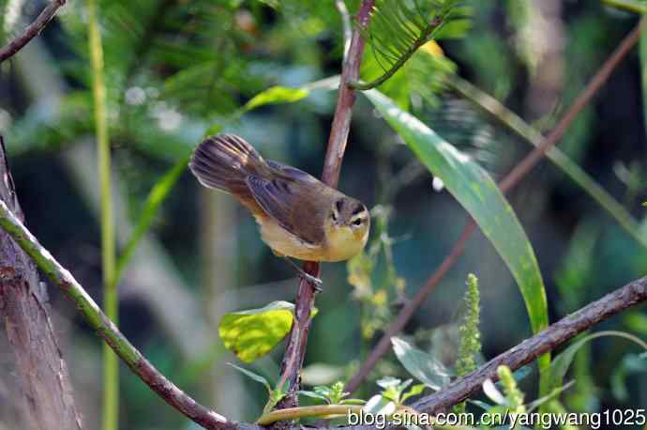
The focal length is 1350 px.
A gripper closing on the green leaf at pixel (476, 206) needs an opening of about 1.9 cm.
